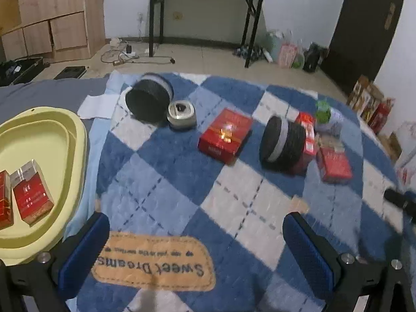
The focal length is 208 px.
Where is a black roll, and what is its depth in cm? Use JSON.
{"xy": [281, 144], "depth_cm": 25.7}
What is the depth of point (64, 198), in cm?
21.6
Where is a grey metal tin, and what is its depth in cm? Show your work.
Position in the image: (182, 116)
Opposite edges: (181, 100), (181, 130)
Size in the image = 130 - 100 = 30 px
Physical size ≈ 4.9 cm
Depth = focal length * physical size / size in the image = 208 * 4.9 / 30 = 34.0 cm
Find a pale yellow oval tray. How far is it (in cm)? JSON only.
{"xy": [77, 142], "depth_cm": 26.3}
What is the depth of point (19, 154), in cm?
26.9
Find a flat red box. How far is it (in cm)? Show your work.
Position in the image: (225, 135)
Opposite edges: (209, 126), (243, 144)
Size in the image = sqrt((243 - 209)^2 + (144 - 126)^2) = 38 px
Physical size ≈ 5.7 cm
Depth = focal length * physical size / size in the image = 208 * 5.7 / 38 = 31.2 cm
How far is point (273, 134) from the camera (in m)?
0.27
